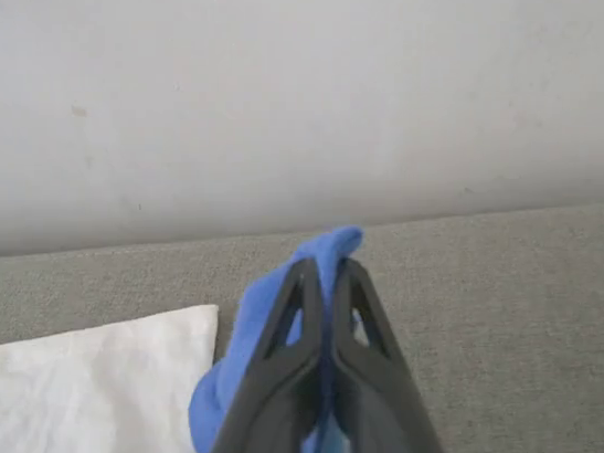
**Question:** What is the distance between the camera and pixel (88, 339)? A rough figure will do.
**Answer:** 0.34 m

**Question:** Camera-to-pixel (553, 132) range? A rough figure will do.
**Answer:** 0.37 m

**Question:** Which is closer to where the photo was taken from, pixel (218, 166) or pixel (144, 335)?
**Answer:** Pixel (144, 335)

**Question:** Between pixel (137, 288) and pixel (553, 132), what's the distance? A rough figure will do.
**Answer:** 0.30 m

**Question:** Give me the depth of pixel (64, 168). A rough figure will do.
**Answer:** 0.42 m

